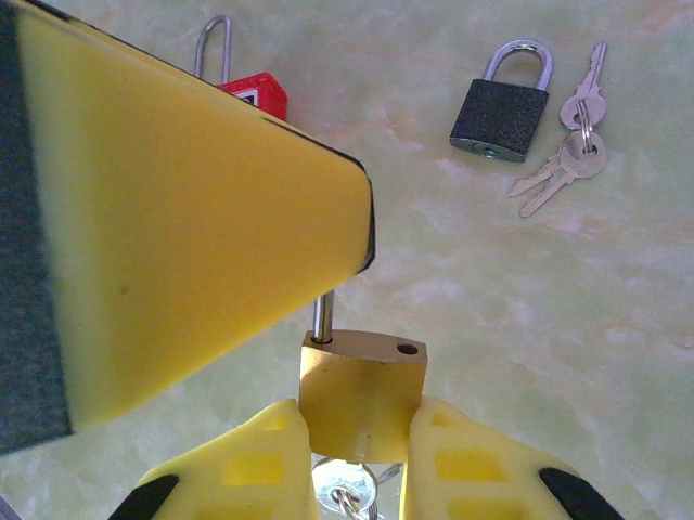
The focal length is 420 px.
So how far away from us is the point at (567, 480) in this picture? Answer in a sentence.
Its depth is about 2.4 inches.
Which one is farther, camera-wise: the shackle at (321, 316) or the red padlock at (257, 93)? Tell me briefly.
The red padlock.
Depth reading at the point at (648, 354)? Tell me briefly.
Somewhere near 5.8 inches.
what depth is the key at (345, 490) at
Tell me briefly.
Depth: 3.4 inches.
